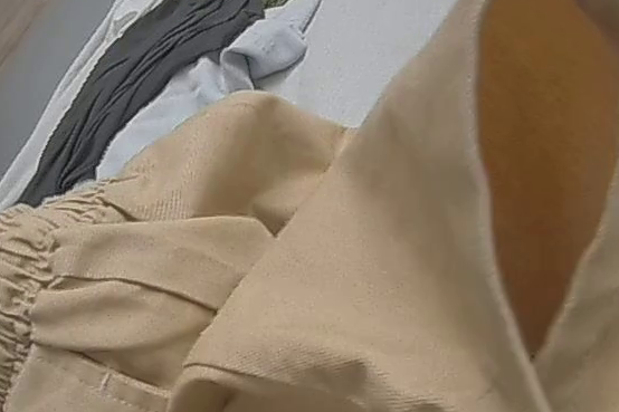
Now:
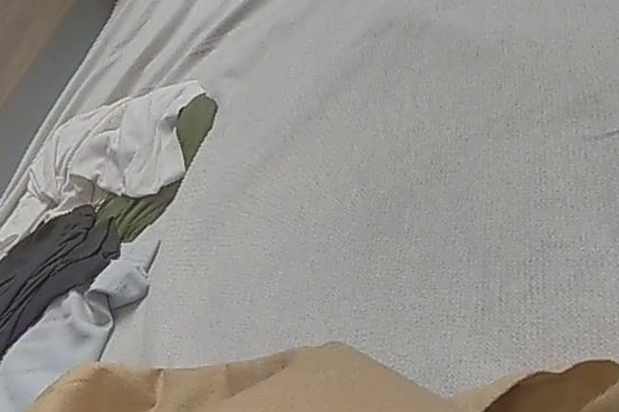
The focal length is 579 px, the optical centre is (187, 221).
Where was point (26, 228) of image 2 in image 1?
[147, 4]
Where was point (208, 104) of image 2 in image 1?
out of view
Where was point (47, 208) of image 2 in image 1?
out of view
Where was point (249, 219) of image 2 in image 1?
out of view
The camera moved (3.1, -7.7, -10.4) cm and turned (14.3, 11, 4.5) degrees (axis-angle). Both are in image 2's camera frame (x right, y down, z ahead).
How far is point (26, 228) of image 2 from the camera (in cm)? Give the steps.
Match in image 1: (147, 4)
Lens distortion: too large to triangulate
Depth by eye ≈ 70.3 cm
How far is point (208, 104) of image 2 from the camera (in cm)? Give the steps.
Match in image 1: out of view, so can't triangulate
Depth by eye ≈ 60.0 cm
